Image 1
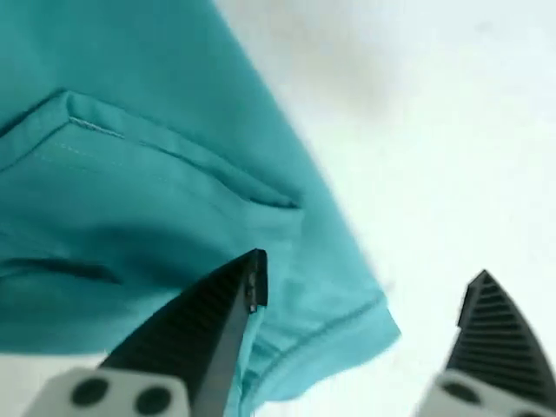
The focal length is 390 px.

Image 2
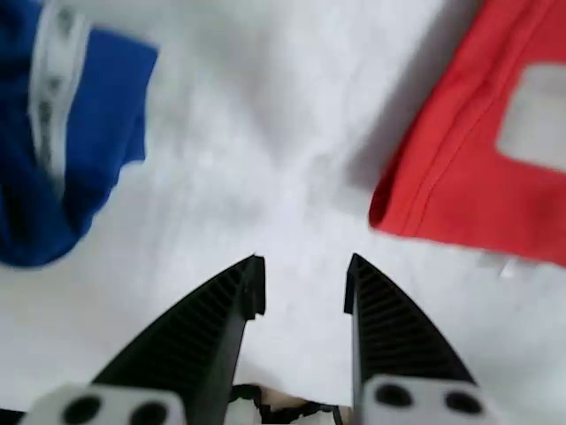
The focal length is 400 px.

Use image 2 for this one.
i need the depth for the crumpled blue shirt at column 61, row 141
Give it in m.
~0.122 m
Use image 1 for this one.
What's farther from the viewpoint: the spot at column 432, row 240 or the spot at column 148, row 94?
The spot at column 432, row 240
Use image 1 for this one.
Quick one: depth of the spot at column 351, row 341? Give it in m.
~0.183 m
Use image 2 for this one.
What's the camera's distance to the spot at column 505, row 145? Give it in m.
~0.139 m
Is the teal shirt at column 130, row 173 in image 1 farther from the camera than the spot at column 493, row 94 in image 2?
Yes
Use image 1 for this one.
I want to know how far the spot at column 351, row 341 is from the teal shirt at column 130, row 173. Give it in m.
~0.122 m
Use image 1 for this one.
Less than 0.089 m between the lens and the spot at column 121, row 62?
No
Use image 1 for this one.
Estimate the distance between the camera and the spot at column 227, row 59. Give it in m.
~0.152 m
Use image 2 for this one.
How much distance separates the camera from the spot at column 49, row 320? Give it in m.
~0.205 m
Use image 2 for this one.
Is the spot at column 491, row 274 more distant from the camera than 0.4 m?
No
